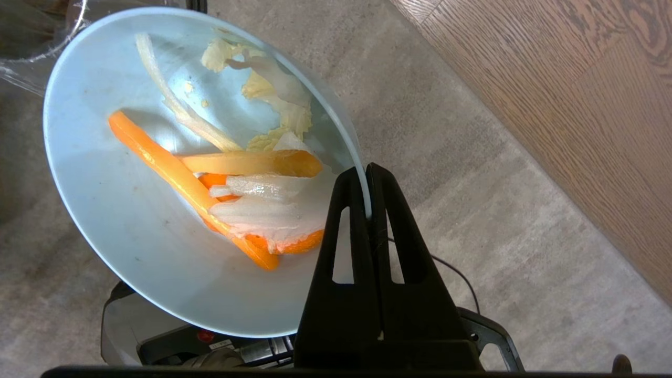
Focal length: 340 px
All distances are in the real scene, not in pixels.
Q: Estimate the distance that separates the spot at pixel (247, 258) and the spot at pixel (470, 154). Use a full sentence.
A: Measured in 3D, the distance from the spot at pixel (247, 258) to the spot at pixel (470, 154) is 671 millimetres.
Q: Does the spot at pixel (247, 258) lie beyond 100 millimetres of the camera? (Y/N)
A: Y
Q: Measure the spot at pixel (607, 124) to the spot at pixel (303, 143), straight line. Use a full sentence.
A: The real-world distance between the spot at pixel (607, 124) and the spot at pixel (303, 143) is approximately 848 millimetres.
